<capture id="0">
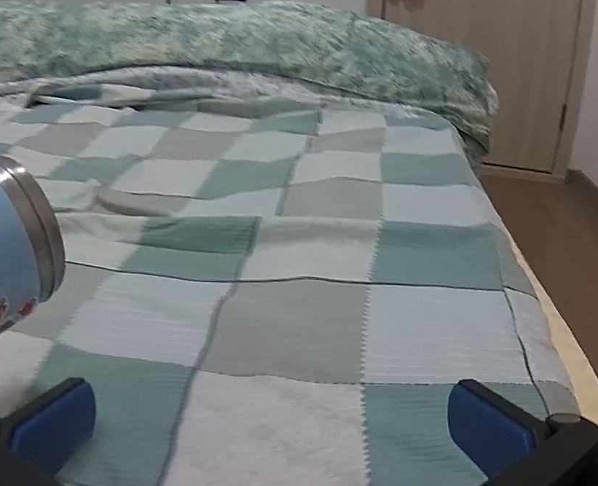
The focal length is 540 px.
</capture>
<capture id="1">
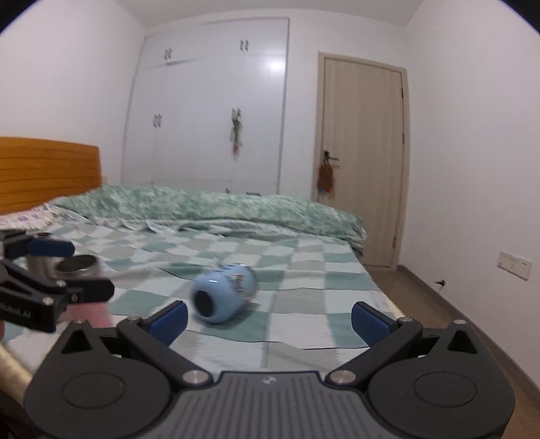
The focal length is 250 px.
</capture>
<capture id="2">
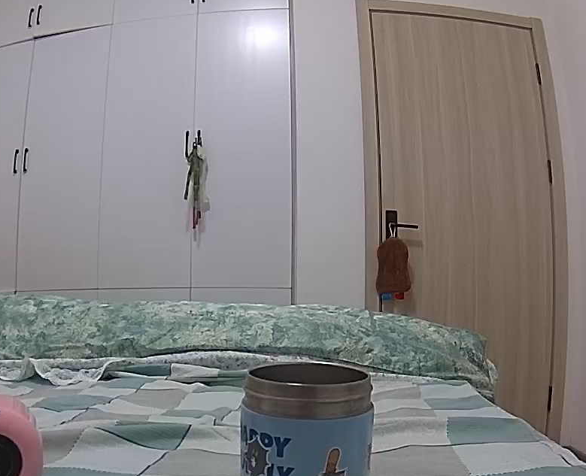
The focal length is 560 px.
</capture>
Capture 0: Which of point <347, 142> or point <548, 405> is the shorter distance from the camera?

Point <548, 405>

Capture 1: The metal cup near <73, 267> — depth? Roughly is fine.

26 centimeters

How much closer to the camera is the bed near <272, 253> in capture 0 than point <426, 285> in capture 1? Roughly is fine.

129 centimeters

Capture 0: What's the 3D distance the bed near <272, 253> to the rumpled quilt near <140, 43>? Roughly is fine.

65 centimeters

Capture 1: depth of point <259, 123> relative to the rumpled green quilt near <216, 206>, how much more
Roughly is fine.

99 centimeters

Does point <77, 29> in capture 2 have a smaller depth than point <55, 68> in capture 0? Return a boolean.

False

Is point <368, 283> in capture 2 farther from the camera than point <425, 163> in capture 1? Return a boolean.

True

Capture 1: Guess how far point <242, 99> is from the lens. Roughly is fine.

207 centimeters

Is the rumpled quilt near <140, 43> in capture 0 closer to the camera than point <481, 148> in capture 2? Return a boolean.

True

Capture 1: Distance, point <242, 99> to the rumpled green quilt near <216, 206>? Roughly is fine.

152 centimeters

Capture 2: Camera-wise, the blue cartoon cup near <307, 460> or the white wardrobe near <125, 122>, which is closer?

The blue cartoon cup

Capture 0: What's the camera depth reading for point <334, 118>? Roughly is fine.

78 centimeters

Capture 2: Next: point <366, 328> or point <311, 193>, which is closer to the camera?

Point <366, 328>

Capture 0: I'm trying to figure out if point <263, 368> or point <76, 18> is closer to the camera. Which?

Point <263, 368>

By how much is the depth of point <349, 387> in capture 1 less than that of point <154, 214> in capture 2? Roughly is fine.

235 centimeters

